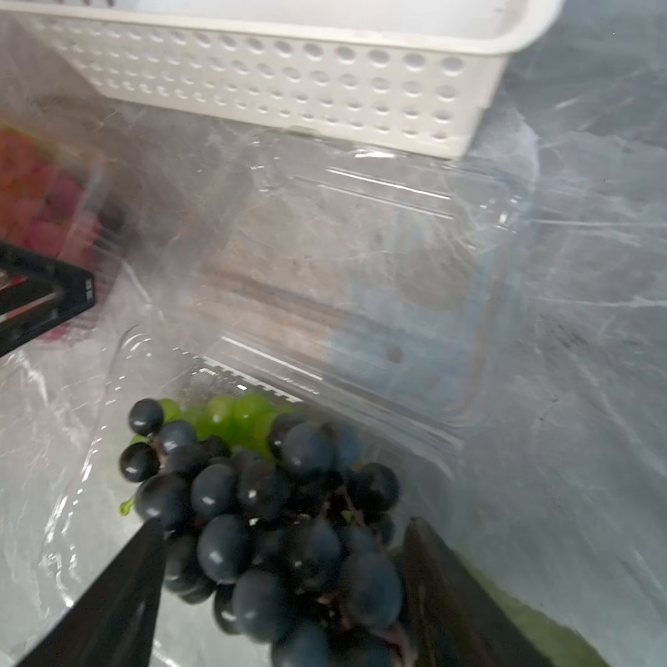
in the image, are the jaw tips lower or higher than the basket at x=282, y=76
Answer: The jaw tips are lower in the image.
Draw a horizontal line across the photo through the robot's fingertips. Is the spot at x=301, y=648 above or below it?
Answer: The spot at x=301, y=648 appears below the robot's fingertips in the photo.
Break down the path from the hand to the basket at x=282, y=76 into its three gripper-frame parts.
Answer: Seen from the gripper's frame, the fingertips reach the basket at x=282, y=76 by moving 0.2 cm to the left, 10.9 cm up and 16.3 cm forward.
